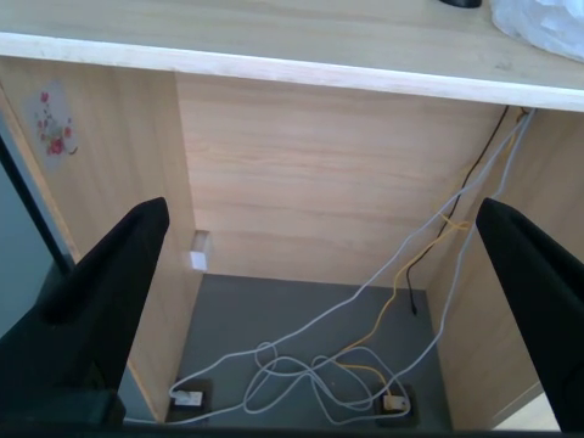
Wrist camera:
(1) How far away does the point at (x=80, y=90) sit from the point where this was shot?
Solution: 0.472 meters.
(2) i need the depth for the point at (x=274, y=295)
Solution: 1.272 meters.
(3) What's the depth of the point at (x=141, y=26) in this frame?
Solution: 0.311 meters.
